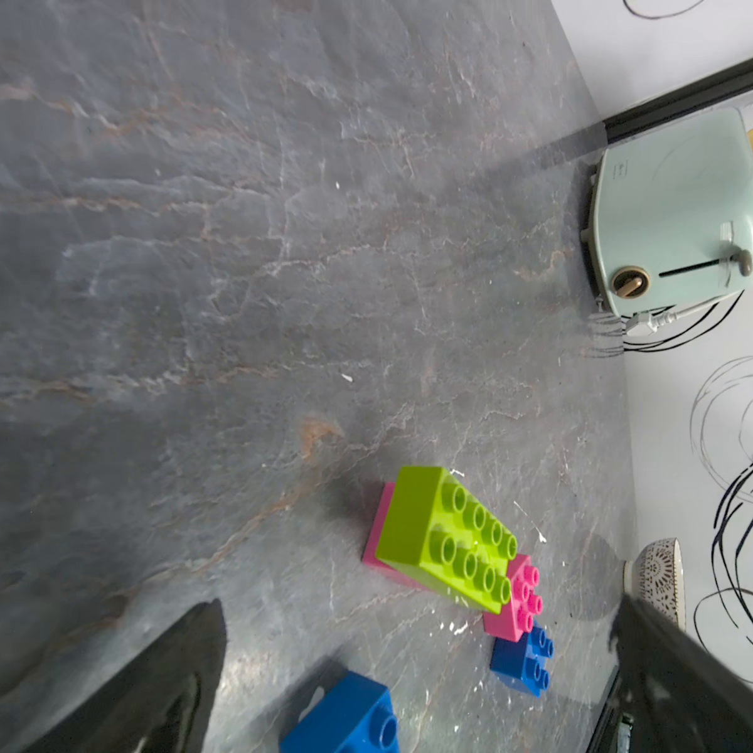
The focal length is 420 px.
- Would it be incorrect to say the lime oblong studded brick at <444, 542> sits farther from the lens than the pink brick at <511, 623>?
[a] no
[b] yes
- [b]
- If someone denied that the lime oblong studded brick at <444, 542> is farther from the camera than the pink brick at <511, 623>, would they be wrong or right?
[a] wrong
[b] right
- [b]
